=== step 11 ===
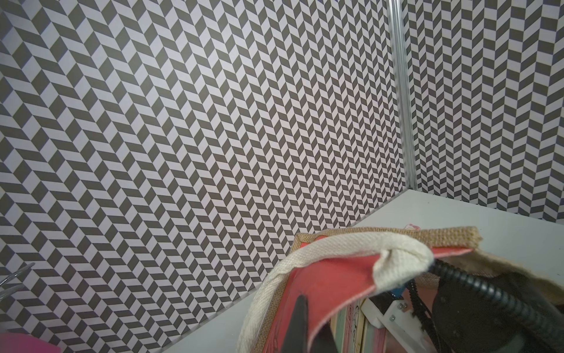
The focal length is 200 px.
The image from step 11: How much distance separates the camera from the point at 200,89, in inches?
Looks like 17.9 inches.
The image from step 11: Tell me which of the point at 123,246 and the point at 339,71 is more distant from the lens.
The point at 339,71 is farther.
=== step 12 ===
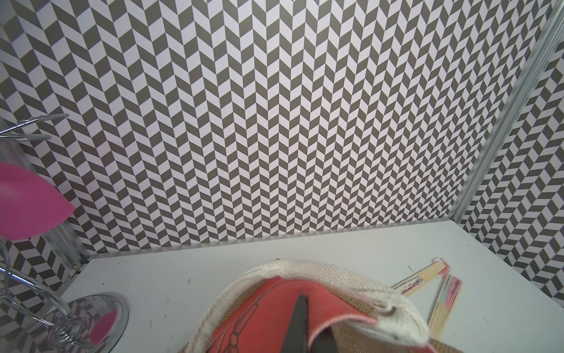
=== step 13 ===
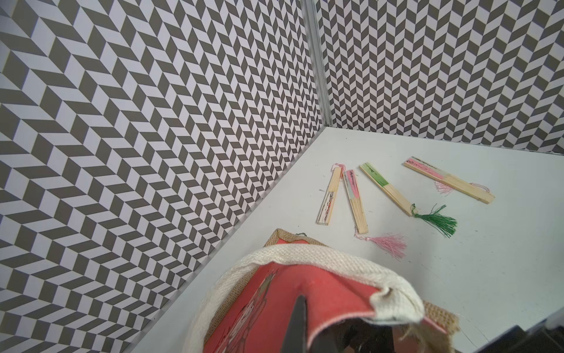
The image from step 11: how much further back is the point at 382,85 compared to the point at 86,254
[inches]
Close to 10.3 inches.
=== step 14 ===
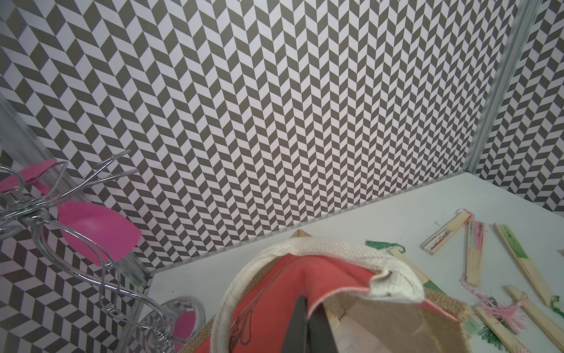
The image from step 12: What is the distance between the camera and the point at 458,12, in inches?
16.7 inches from the camera.
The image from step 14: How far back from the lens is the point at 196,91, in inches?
15.8 inches, roughly.
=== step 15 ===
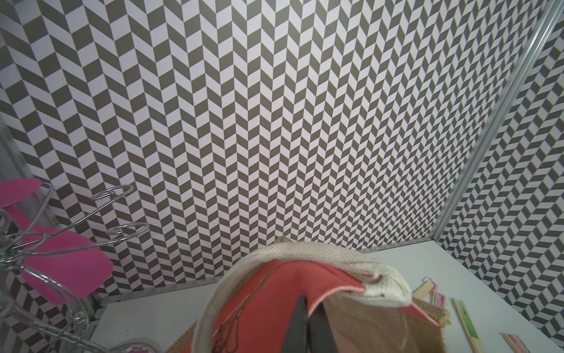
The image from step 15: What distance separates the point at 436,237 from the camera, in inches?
It's roughly 34.2 inches from the lens.
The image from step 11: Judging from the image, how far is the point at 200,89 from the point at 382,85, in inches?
approx 22.9 inches
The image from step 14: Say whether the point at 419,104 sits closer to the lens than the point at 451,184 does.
Yes.
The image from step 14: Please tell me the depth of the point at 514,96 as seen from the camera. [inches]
The depth is 24.2 inches.
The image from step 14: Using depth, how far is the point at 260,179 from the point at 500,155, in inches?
32.6 inches
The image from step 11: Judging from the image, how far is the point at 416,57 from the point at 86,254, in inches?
I get 41.3 inches.
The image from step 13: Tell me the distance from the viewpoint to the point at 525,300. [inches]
Roughly 12.4 inches from the viewpoint.
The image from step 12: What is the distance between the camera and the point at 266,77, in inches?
Approximately 15.9 inches.
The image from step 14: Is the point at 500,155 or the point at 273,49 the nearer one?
That would be the point at 273,49.
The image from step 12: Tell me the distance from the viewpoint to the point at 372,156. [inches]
It's 21.7 inches away.
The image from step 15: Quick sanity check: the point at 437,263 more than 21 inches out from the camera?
Yes.
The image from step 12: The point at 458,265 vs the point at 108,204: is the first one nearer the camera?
No.
